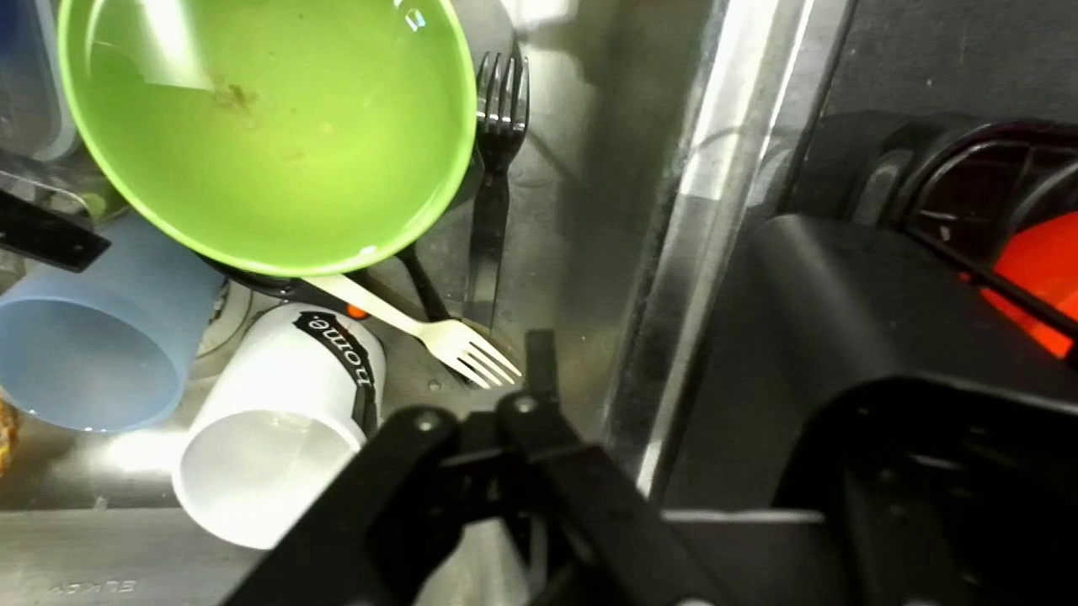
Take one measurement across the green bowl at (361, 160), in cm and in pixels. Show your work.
True size ~ 14.3 cm
Edge pixels: (82, 138), (475, 138)
Size in the image = 475 - 82 = 393 px
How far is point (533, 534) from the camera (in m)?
0.105
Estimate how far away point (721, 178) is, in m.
0.219
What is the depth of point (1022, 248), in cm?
18.2
